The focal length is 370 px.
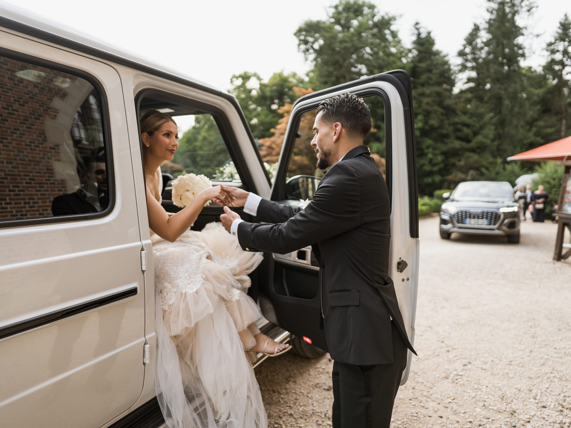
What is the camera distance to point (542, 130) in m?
33.3

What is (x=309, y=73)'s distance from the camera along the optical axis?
28.7m

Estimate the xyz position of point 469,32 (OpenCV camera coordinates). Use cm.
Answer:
(1671, -1648, 3414)

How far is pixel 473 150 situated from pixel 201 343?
105ft

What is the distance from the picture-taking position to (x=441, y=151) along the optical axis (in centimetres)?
2885

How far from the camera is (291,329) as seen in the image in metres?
2.78

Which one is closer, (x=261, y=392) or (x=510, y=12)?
(x=261, y=392)

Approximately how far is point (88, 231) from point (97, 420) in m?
0.89

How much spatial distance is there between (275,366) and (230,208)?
68.6 inches

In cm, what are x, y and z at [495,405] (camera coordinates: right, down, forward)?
(178, 162, 319)

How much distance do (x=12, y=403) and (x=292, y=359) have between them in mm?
2871

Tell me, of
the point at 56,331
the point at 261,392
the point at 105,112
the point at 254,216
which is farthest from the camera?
the point at 261,392

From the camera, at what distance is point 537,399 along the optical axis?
330 cm

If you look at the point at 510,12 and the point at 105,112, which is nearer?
the point at 105,112

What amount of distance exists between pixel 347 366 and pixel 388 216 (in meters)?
0.79

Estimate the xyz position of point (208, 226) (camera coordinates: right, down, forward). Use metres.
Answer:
(-0.59, 0.09, 2.81)

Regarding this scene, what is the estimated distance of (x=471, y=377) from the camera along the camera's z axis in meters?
3.64

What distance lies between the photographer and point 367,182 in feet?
5.93

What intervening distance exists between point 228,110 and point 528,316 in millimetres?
5137

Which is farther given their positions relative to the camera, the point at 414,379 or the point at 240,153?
the point at 414,379

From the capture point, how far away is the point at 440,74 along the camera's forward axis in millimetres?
29297

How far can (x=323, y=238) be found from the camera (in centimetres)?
185

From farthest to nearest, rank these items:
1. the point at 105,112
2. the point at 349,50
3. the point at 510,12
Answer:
1. the point at 510,12
2. the point at 349,50
3. the point at 105,112
